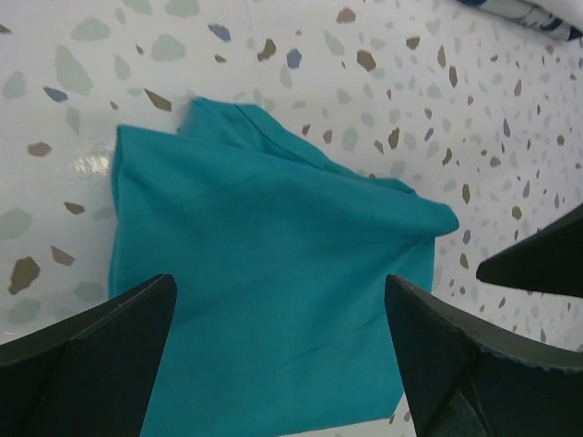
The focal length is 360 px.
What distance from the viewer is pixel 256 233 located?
22.3cm

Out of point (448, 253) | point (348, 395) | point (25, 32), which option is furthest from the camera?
point (448, 253)

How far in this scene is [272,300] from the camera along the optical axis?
0.232 meters

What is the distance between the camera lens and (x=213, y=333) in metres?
0.211

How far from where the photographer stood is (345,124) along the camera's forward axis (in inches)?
11.57

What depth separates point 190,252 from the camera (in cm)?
20.3

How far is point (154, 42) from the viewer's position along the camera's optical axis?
0.222 m

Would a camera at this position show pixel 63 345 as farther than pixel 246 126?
No

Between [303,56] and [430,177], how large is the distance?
16.6cm

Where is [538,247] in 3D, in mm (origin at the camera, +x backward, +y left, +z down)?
(-205, -144, 17)

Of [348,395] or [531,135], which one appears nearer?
[348,395]

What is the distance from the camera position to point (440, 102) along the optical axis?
1.141 feet

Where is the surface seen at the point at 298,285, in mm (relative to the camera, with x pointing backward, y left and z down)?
(-242, -5, 45)

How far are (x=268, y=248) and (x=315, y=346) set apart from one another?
0.254 ft

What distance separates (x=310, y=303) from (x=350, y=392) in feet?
0.246

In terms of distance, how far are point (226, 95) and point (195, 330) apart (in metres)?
0.153

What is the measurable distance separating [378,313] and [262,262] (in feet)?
0.349

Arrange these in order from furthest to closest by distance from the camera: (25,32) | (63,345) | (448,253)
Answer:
(448,253), (25,32), (63,345)

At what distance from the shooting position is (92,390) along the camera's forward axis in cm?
8.7

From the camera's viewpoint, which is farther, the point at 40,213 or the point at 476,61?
the point at 476,61

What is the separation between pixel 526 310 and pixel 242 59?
43.5 centimetres

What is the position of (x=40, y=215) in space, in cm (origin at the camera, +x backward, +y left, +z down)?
(-19.7, 13.7, -0.2)

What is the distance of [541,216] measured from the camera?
443 millimetres
